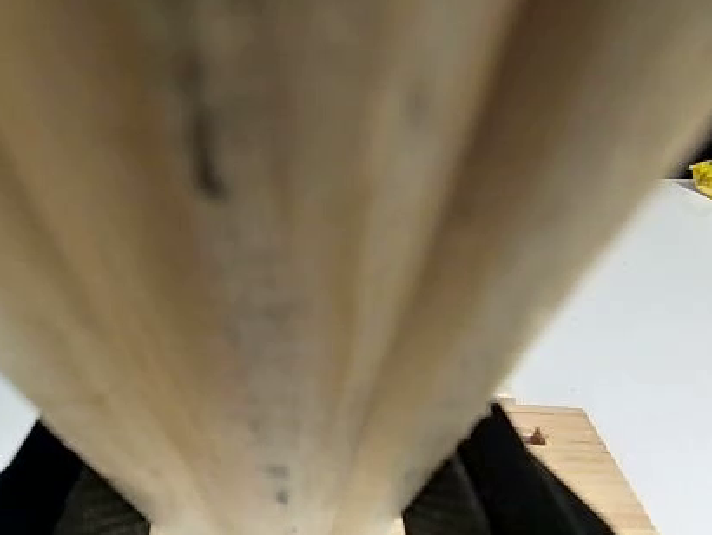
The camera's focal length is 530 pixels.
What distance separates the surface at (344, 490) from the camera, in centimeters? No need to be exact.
7 cm

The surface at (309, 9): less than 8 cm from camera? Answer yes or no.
yes

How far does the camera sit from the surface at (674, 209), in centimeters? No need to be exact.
70 cm

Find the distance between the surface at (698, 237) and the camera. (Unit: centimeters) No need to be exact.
63 cm

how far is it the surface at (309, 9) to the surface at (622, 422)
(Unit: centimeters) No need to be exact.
37 cm

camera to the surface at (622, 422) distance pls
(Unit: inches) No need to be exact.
14 in

